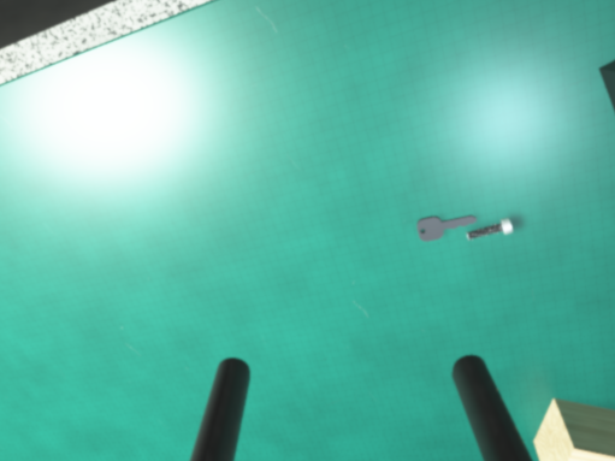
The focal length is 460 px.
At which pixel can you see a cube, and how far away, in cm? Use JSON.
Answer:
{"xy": [587, 451], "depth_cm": 35.9}

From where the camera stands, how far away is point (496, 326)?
1.288ft

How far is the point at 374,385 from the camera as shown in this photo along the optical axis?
0.443 meters

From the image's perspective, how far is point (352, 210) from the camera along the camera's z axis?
375mm

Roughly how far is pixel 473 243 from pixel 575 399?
0.184 meters

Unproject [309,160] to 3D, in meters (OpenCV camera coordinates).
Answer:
(0.002, -0.055, 0.365)

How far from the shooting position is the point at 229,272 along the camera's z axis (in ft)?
1.382

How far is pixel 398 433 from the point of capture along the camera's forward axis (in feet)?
1.516

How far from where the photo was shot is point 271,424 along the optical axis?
0.489 meters

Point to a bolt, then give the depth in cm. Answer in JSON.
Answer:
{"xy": [492, 229], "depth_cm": 34.9}

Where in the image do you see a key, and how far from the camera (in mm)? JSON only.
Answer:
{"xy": [438, 226], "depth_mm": 363}

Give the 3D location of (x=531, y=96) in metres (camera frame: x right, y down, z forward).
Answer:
(0.155, -0.092, 0.316)

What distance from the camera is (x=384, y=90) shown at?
1.094 feet

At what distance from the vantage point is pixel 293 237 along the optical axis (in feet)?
1.295

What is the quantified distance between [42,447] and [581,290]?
2.064 feet
